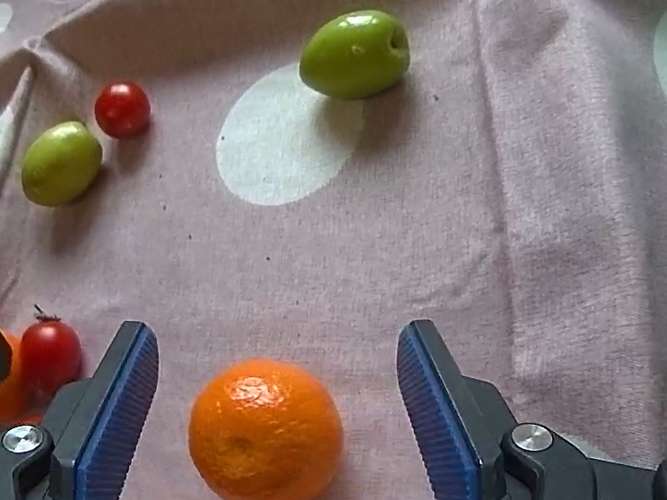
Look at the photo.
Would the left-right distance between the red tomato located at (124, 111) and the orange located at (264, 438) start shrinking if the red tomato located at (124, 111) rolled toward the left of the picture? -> no
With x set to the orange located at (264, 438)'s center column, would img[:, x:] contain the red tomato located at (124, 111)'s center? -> no
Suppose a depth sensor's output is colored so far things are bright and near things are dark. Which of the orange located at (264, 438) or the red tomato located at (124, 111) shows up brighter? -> the red tomato
